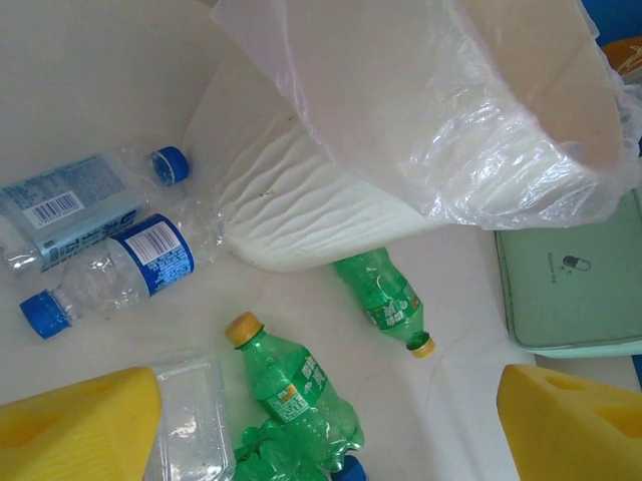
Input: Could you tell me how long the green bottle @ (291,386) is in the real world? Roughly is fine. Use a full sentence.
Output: The estimated length of the green bottle @ (291,386) is 6 in.
